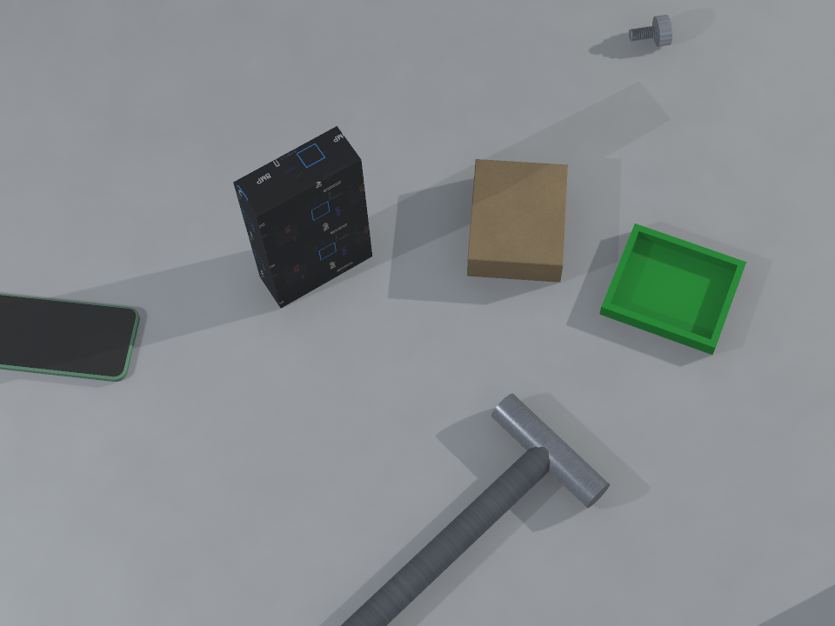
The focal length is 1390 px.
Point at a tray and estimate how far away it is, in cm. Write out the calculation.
Location: (673, 289)
Edge pixels: (617, 268), (729, 308)
Size in the image = sqrt((729 - 617)^2 + (308 - 268)^2) = 119 px
Physical size ≈ 10.2 cm
Depth = focal length * physical size / size in the image = 1390 * 10.2 / 119 = 119.1 cm
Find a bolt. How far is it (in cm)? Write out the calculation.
Location: (655, 31)
Edge pixels: (629, 35), (672, 29)
Size in the image = sqrt((672 - 629)^2 + (35 - 29)^2) = 43 px
Physical size ≈ 4.0 cm
Depth = focal length * physical size / size in the image = 1390 * 4.0 / 43 = 129.3 cm
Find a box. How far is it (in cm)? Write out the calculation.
Location: (517, 221)
Edge pixels: (514, 278), (521, 162)
Size in the image = sqrt((521 - 514)^2 + (278 - 162)^2) = 116 px
Physical size ≈ 10.6 cm
Depth = focal length * physical size / size in the image = 1390 * 10.6 / 116 = 127.0 cm
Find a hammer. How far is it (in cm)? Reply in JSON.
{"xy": [487, 509], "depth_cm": 111.5}
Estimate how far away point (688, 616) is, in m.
1.10
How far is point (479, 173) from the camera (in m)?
1.24
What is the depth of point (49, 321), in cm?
121.4
